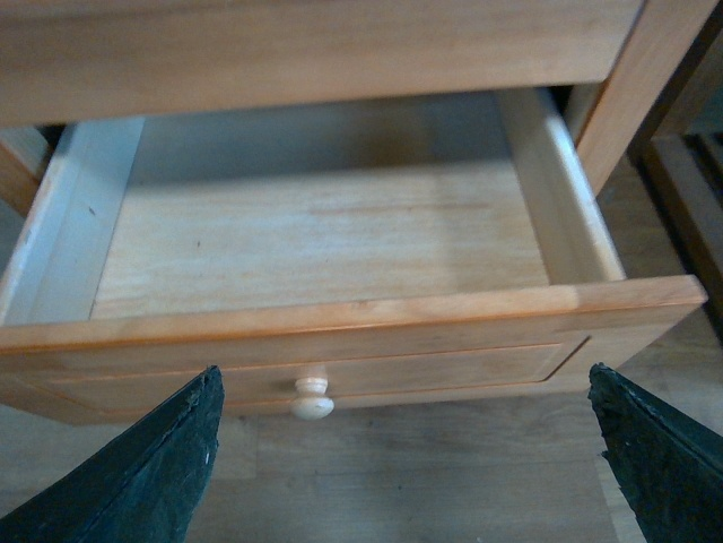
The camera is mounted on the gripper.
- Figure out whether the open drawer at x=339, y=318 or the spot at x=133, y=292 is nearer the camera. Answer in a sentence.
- Weighing the spot at x=133, y=292 against the open drawer at x=339, y=318 for camera distance, the nearer is the open drawer at x=339, y=318.
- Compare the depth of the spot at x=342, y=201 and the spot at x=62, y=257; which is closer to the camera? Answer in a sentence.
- When the spot at x=342, y=201 and the spot at x=62, y=257 are compared by distance to the camera, the closer is the spot at x=62, y=257.
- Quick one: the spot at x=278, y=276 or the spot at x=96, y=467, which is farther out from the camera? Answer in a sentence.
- Between the spot at x=96, y=467 and the spot at x=278, y=276, the more distant from the lens is the spot at x=278, y=276.
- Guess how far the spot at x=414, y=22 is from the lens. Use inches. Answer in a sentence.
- The photo places the spot at x=414, y=22 at a depth of 8.8 inches.
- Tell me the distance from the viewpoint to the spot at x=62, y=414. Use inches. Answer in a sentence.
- Measured from the camera, the spot at x=62, y=414 is 11.5 inches away.
